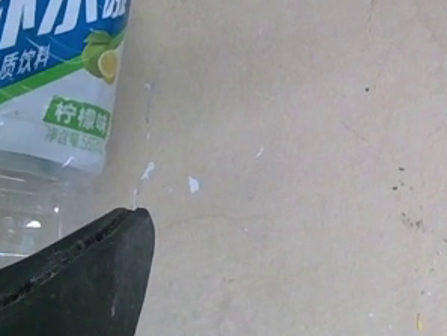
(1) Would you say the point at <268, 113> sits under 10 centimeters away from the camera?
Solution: No.
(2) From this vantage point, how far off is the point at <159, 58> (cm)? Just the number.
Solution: 29.1
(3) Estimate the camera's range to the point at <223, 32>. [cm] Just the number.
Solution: 30.6
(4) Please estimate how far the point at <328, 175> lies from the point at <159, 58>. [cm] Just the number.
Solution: 10.6
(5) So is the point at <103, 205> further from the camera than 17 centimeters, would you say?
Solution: Yes.
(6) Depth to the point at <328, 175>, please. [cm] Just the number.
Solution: 33.3
